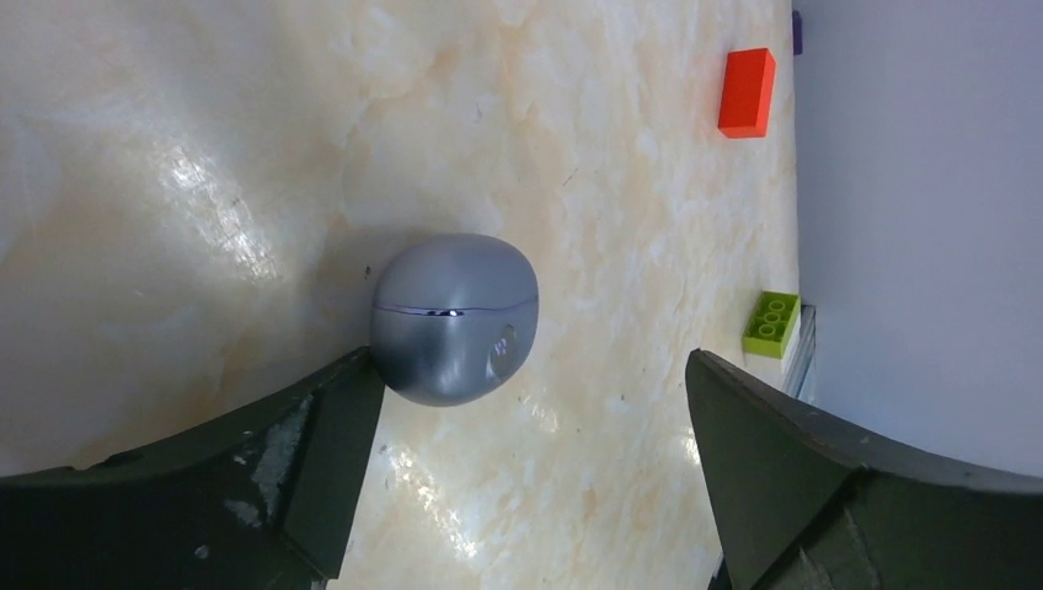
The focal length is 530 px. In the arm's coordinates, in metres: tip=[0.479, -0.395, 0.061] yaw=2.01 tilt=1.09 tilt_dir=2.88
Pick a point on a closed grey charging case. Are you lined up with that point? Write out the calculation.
Closed grey charging case: pixel (454, 317)
Where the gripper would land if lowered straight down: (516, 361)
Offset right in the image ≈ -0.025 m
Offset up in the image ≈ 0.016 m
Image right, in the arm's axes = (cos(yaw), sin(yaw)) = (cos(2.01), sin(2.01)) = (-0.425, 0.905)
Image up, in the arm's axes = (-sin(yaw), cos(yaw)) = (-0.905, -0.425)
Move = offset right × image right + offset up × image up = -0.025 × (-0.425, 0.905) + 0.016 × (-0.905, -0.425) = (-0.004, -0.029) m
New position = tip + move = (0.479, -0.395) + (-0.004, -0.029) = (0.475, -0.424) m
Length of the move = √((-0.004)² + (-0.029)²) = 0.029 m
Lined up (within 0.02 m)? 0.029 ≥ 0.02, so no
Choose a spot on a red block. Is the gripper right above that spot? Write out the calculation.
Red block: pixel (747, 92)
Where the gripper would land if lowered straight down: (516, 361)
Offset right in the image ≈ 0.250 m
Offset up in the image ≈ 0.125 m
Image right, in the arm's axes = (cos(yaw), sin(yaw)) = (cos(2.01), sin(2.01)) = (-0.425, 0.905)
Image up, in the arm's axes = (-sin(yaw), cos(yaw)) = (-0.905, -0.425)
Move = offset right × image right + offset up × image up = 0.250 × (-0.425, 0.905) + 0.125 × (-0.905, -0.425) = (-0.219, 0.173) m
New position = tip + move = (0.479, -0.395) + (-0.219, 0.173) = (0.260, -0.222) m
Length of the move = √((-0.219)² + 0.173²) = 0.279 m
Lined up (within 0.02 m)? 0.279 ≥ 0.02, so no
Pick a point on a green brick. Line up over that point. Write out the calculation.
Green brick: pixel (776, 325)
Where the gripper would land if lowered straight down: (516, 361)
Offset right in the image ≈ 0.377 m
Offset up in the image ≈ -0.046 m, after correcting for the viewing angle (in raw pixels, the point is above the landing spot)
Image right, in the arm's axes = (cos(yaw), sin(yaw)) = (cos(2.01), sin(2.01)) = (-0.425, 0.905)
Image up, in the arm's axes = (-sin(yaw), cos(yaw)) = (-0.905, -0.425)
Move = offset right × image right + offset up × image up = 0.377 × (-0.425, 0.905) + (-0.046) × (-0.905, -0.425) = (-0.119, 0.361) m
New position = tip + move = (0.479, -0.395) + (-0.119, 0.361) = (0.360, -0.034) m
Length of the move = √((-0.119)² + 0.361²) = 0.380 m
Lined up already (within 0.02 m)? 0.380 ≥ 0.02, so no
